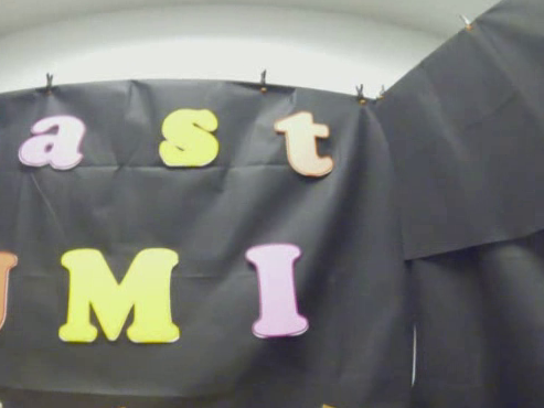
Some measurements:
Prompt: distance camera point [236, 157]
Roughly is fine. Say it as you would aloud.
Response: One hundred twenty centimetres

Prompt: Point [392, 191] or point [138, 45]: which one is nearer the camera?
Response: Point [392, 191]

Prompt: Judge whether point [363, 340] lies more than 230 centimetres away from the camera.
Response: No

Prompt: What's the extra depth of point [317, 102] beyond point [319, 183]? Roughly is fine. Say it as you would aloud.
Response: Twenty-one centimetres

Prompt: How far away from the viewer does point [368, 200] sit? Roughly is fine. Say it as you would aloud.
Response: One hundred nineteen centimetres

